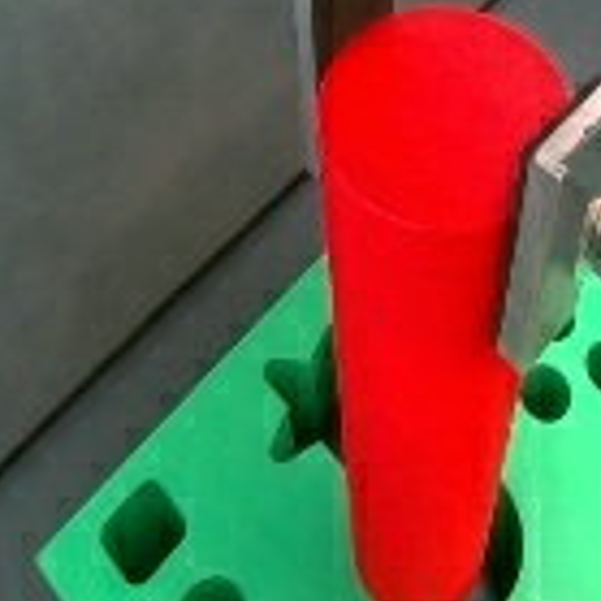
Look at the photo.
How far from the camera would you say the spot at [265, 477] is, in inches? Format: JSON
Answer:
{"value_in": 10.4}
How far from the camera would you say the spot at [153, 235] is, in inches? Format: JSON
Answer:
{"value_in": 14.1}
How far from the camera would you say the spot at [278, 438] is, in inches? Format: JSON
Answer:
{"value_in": 11.0}
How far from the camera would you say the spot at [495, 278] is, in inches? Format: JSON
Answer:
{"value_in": 5.0}
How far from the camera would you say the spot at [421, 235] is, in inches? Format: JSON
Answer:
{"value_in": 4.7}
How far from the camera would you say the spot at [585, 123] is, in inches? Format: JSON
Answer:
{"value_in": 4.0}
